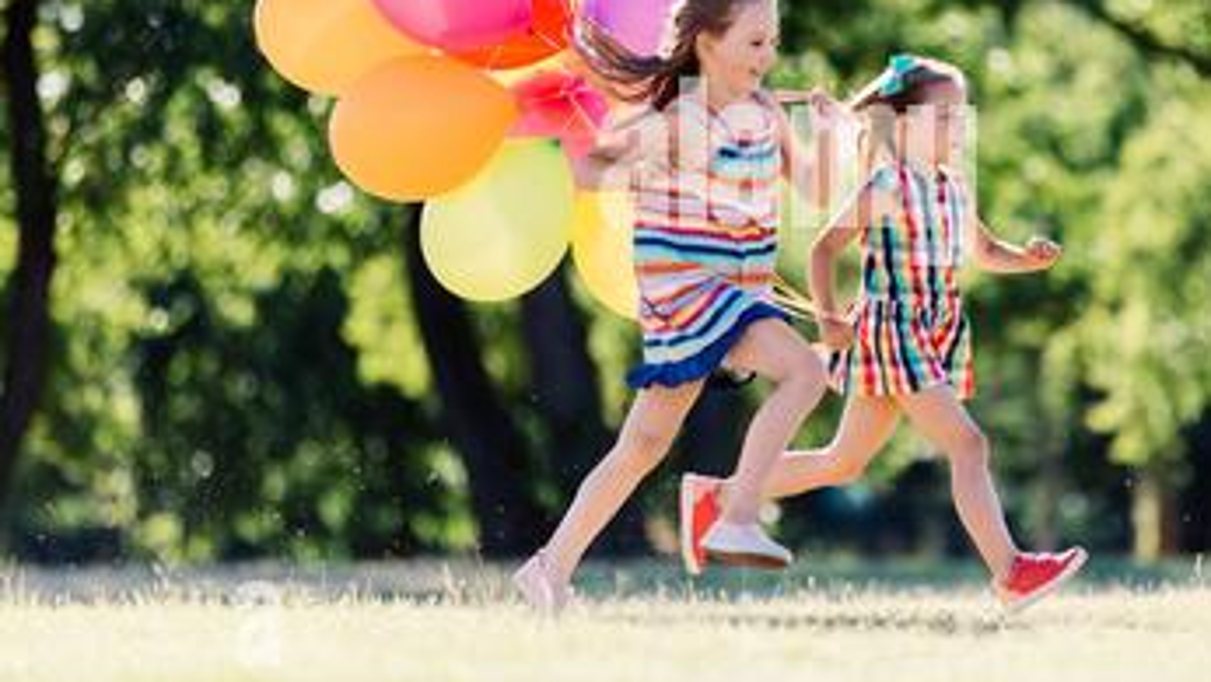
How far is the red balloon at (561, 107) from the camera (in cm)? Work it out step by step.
Opposite edges: (516, 111), (609, 111)
Actual size ≈ 27.4 cm
Size in the image = 609 - 516 = 93 px
Focal length ≈ 4530 px
Distance from the camera = focal length * actual size / size in the image = 4530 * 27.4 / 93 = 1334.6 cm
